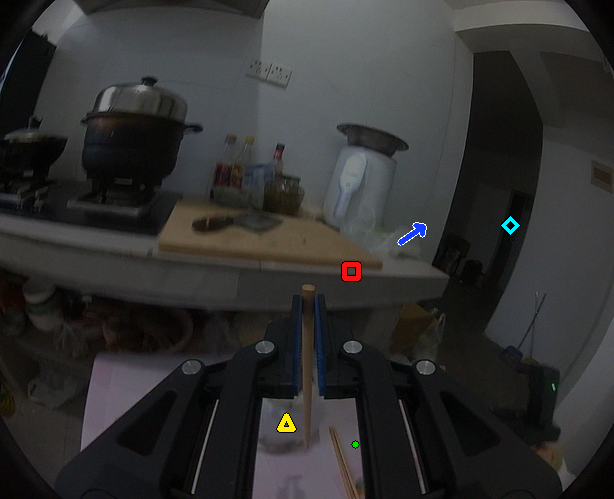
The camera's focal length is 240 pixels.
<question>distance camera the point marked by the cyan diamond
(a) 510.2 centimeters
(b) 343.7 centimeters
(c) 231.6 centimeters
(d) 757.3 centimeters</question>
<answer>b</answer>
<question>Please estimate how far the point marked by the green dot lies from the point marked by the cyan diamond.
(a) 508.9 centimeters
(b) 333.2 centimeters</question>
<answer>a</answer>
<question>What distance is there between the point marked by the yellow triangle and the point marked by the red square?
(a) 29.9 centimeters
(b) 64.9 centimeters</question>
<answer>a</answer>
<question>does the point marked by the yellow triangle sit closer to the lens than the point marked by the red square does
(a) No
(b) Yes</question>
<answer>b</answer>
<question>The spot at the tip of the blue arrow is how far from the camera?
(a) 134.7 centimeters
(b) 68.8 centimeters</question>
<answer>a</answer>
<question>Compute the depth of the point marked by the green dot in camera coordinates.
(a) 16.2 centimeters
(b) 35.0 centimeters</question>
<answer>b</answer>
